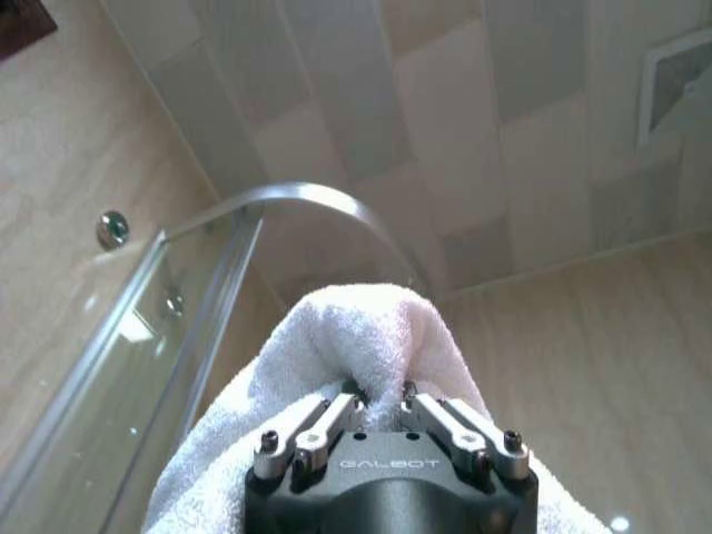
> i need the depth for the spot at pixel 157,209
Report lengths in meters.
Maybe 1.34 meters.
> depth of the spot at pixel 522,256
Report lengths in meters.
Looks like 1.69 meters.
> What's the camera depth reading for the spot at pixel 188,144, in meters?
I'd say 1.51 meters.
> Are the camera and the spot at pixel 545,198 separated by more than 3 meters?
no
> Which is the more distant of the spot at pixel 421,156 and the spot at pixel 49,214?
Farther: the spot at pixel 421,156
> How far off is the spot at pixel 76,345 from whoever took this picture, in meters?
I'd say 1.02 meters.
> Please compute the straight-line distance between the spot at pixel 157,209 and the spot at pixel 49,214. Report lengths in meters.
That's roughly 0.36 meters.
